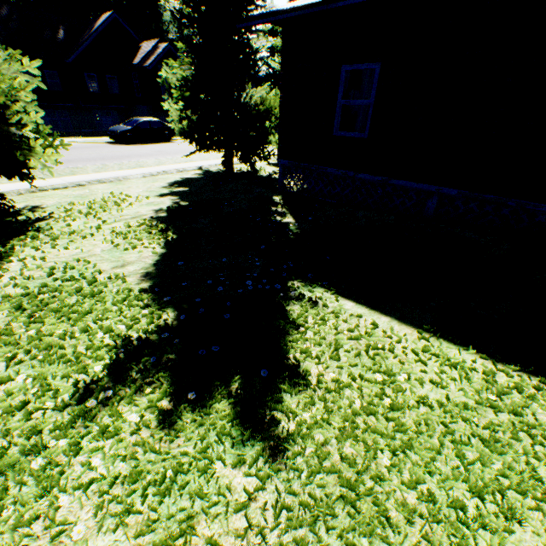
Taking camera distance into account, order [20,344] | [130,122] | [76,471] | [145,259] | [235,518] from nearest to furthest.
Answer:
[235,518] → [76,471] → [20,344] → [145,259] → [130,122]

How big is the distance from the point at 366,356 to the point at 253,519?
6.53ft

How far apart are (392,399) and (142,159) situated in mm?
15499

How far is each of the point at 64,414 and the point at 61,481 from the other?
2.07 feet

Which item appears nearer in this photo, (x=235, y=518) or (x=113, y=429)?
(x=235, y=518)

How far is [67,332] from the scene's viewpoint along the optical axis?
341 cm

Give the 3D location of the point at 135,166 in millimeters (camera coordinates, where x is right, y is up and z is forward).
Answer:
(-6269, 4833, 12422)

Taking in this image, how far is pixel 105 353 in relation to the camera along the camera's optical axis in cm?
316

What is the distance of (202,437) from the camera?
2383 mm

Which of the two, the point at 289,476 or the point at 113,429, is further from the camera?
the point at 113,429

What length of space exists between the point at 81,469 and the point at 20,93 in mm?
7731

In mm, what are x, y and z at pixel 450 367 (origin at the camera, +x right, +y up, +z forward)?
(2008, -1064, 3082)

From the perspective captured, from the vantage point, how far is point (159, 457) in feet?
7.38

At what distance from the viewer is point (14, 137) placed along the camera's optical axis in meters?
6.26

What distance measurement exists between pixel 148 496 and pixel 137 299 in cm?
259

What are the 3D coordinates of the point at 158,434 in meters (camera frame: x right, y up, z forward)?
(-1.02, -1.44, 2.44)

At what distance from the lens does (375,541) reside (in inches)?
73.8

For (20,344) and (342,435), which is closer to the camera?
(342,435)

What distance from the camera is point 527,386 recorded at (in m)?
2.86

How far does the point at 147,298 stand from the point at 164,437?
2220 millimetres

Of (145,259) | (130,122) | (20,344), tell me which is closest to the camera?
(20,344)

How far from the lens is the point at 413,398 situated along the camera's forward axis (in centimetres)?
278

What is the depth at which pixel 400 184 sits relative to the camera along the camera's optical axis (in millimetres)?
6980
